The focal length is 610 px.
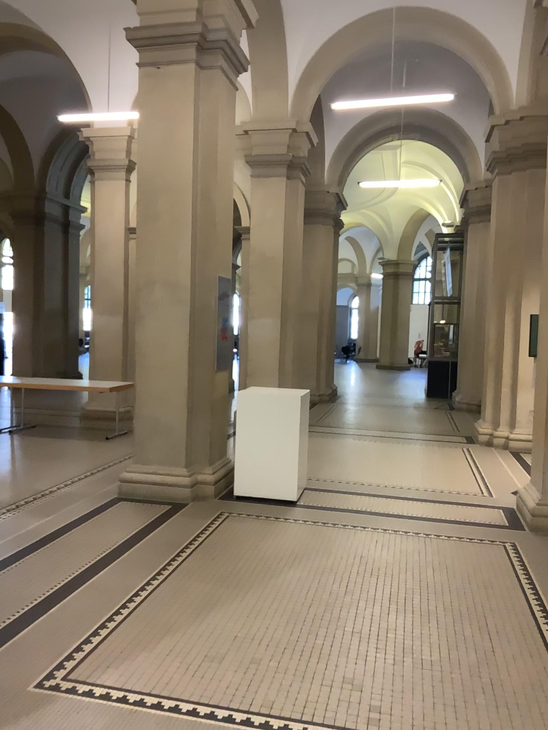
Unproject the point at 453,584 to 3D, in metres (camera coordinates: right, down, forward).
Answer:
(1.13, 1.42, 3.82)

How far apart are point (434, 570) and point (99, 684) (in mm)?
2286

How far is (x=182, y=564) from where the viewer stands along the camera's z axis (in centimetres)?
403

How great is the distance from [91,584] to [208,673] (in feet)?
3.90

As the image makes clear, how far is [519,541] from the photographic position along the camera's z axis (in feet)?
15.2

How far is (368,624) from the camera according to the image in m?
3.27

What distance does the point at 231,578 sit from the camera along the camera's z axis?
3828 millimetres

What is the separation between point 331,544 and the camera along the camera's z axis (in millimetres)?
4480

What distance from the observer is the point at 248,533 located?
469 centimetres

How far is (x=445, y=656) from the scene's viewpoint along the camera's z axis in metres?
2.99

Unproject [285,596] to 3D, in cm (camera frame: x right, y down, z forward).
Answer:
(7, 141, 360)

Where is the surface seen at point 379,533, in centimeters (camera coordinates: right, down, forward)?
(83, 137, 476)

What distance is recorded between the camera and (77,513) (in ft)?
16.3

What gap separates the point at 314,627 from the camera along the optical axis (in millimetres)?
3223
